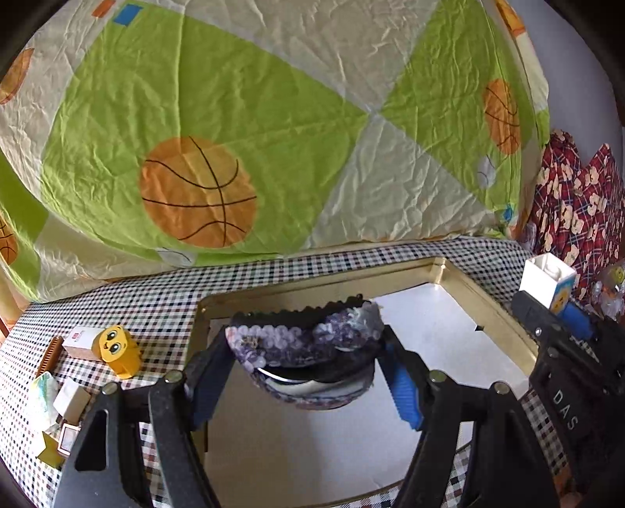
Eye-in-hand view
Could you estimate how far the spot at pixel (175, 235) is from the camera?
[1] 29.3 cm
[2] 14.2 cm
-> 1
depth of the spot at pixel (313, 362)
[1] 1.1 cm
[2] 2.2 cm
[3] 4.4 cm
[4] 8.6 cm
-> 4
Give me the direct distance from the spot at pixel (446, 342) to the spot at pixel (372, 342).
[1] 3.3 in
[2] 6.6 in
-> 2
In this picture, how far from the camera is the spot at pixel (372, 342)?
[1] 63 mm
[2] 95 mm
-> 2
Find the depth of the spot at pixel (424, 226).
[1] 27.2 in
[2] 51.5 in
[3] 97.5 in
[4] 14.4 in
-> 4
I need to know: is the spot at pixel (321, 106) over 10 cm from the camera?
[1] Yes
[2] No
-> 1
